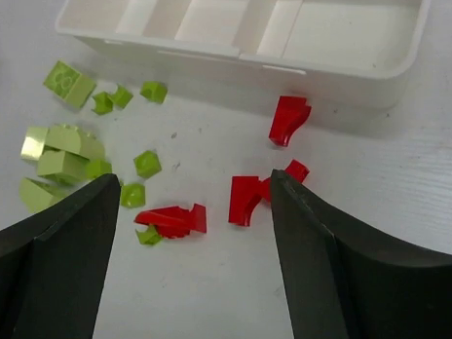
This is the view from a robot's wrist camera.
<question>If the gripper drifted off the red lego at column 293, row 110 and ended up over the green lego at column 67, row 83, which way did it drift, right or left?</question>
<answer>left</answer>
<question>Were the green lego at column 67, row 83 moved across to the gripper's other side, would it appear right of the gripper in the image?</question>
<answer>yes</answer>
<question>If the gripper slid straight sideways into the red lego at column 293, row 110, which side of the red lego at column 293, row 110, as the camera sees it, would not take the hit, right or left?</question>
<answer>right</answer>
<question>Which direction should the red lego at column 293, row 110 be pushed, away from the camera or toward the camera, so it ends up the same distance from the lens as the green lego at column 67, row 83?</question>
<answer>away from the camera</answer>
<question>The white tray at column 310, row 13 would end up on which side, left or right, if the picture were turned through 180°?</question>
<answer>left</answer>
